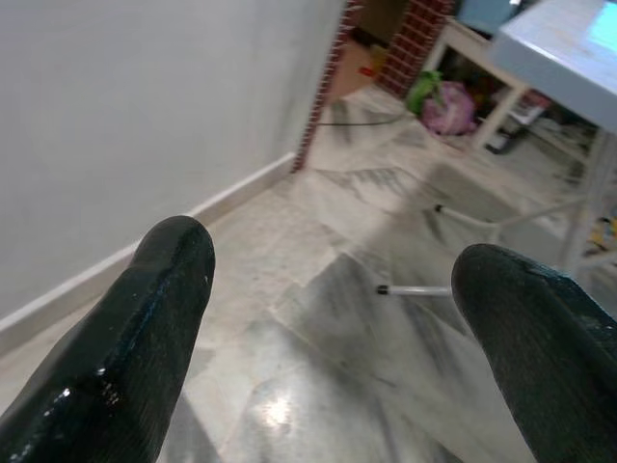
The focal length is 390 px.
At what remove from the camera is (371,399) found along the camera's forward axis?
0.889 meters

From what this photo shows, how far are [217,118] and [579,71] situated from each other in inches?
25.46

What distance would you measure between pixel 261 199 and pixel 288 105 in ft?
0.943

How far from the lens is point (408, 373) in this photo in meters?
0.953

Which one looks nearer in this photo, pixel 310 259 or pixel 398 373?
pixel 398 373

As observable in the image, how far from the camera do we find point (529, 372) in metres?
0.073

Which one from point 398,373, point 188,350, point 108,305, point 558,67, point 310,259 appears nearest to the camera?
point 108,305

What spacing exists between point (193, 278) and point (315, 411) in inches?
33.45

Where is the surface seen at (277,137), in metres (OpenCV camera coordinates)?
(-0.096, -0.264, 1.116)

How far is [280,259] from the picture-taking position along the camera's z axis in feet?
3.473

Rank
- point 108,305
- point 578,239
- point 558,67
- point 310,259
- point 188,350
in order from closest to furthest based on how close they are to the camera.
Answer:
point 108,305 < point 188,350 < point 558,67 < point 578,239 < point 310,259

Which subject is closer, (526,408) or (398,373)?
(526,408)

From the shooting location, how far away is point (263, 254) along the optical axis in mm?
1056

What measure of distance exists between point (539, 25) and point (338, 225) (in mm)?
738

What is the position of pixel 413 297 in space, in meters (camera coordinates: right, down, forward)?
(0.290, 0.190, 1.116)

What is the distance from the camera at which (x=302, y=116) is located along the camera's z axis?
1169 mm

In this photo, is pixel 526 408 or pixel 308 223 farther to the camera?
pixel 308 223

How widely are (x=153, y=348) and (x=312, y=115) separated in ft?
3.784

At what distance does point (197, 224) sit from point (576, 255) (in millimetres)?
941

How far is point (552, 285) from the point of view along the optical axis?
0.242 ft

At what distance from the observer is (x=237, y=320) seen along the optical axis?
3.006ft

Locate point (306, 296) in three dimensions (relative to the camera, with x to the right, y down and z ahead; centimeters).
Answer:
(-1.3, 16.9, 101.0)

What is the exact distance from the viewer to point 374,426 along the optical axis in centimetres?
85.5
